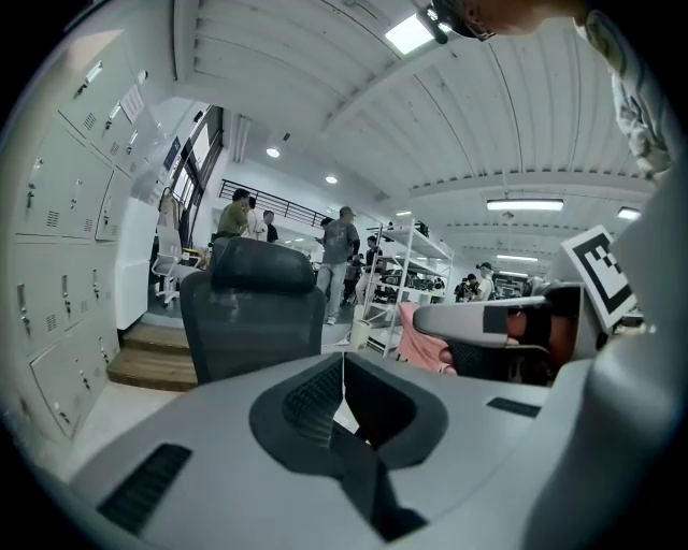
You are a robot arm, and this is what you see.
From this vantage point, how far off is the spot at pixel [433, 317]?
0.4 feet

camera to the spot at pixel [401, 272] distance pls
7.4 feet

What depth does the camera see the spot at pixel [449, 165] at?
6.1 feet

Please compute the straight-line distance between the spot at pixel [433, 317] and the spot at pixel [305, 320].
1.8 feet

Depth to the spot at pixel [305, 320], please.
2.0 feet

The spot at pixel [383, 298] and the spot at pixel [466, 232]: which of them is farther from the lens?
the spot at pixel [383, 298]

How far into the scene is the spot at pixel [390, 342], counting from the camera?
7.0 feet

